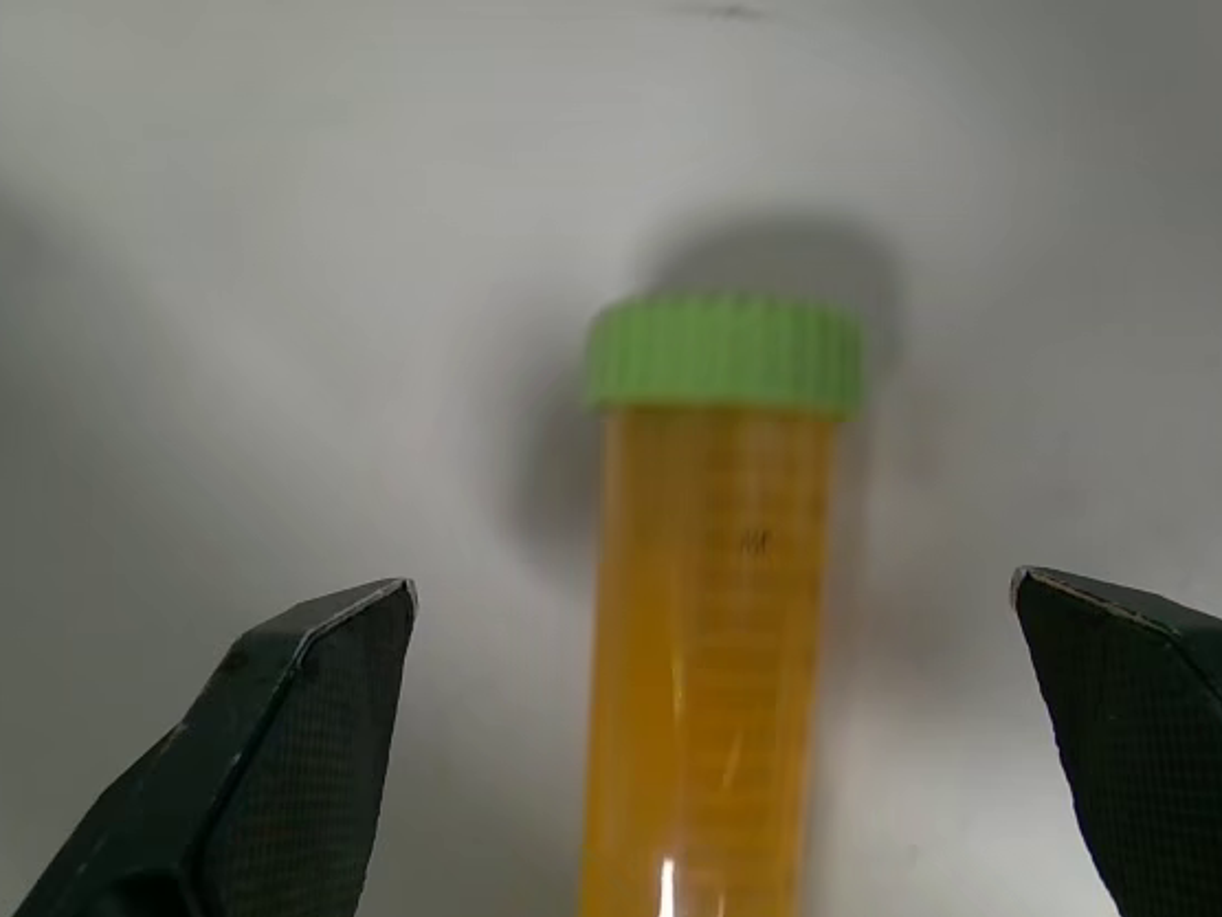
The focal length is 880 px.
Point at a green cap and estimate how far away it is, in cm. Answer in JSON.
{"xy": [675, 350], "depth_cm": 9.7}
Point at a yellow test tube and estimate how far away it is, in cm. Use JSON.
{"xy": [726, 394], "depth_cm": 9.7}
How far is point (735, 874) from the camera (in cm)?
10.5
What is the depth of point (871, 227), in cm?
12.0
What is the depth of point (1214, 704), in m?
0.066
